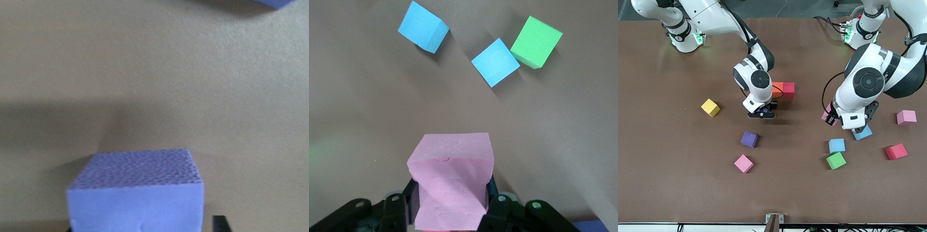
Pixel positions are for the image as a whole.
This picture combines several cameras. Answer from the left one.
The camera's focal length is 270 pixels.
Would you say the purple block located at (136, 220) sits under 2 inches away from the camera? No
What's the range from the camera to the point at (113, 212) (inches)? 4.5 inches
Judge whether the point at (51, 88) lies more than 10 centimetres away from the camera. Yes
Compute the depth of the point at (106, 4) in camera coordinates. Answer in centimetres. 15.8 centimetres
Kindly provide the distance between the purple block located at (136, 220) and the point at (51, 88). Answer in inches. 3.9 inches
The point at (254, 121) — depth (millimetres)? 169 millimetres
